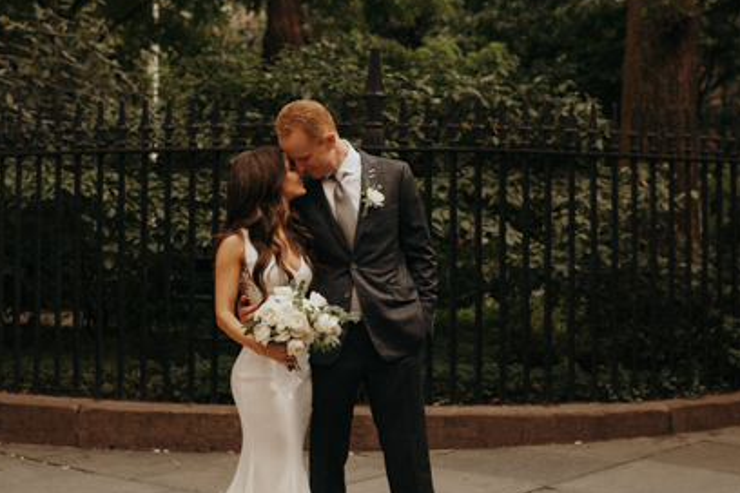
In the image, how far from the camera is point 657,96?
9.37m

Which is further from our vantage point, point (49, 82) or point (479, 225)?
point (49, 82)

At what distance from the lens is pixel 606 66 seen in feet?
87.2

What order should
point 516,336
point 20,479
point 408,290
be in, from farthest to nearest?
point 516,336 → point 20,479 → point 408,290

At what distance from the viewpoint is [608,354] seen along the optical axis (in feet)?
27.1

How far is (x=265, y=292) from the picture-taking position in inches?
160

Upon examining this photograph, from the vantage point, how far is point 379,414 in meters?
4.17

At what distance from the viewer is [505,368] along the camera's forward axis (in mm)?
7137

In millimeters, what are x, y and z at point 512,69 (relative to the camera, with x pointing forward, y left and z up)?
(10156, -1302, 1620)

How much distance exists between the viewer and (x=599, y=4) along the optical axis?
78.0 ft

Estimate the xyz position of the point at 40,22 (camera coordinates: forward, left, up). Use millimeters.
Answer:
(9486, 2868, 1952)

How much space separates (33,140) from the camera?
7.22m

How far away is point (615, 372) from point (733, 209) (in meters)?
1.47

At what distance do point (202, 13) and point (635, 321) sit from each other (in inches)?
525

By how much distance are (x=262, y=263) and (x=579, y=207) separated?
15.6ft

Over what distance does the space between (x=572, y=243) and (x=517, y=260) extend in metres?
1.13

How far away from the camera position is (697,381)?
795cm

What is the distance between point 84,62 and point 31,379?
10.6ft

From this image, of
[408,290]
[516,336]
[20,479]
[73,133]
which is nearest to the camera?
[408,290]

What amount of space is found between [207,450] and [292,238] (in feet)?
10.4

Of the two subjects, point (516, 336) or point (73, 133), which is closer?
point (73, 133)

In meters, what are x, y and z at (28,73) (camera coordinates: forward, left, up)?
(9.20, 2.89, 1.46)
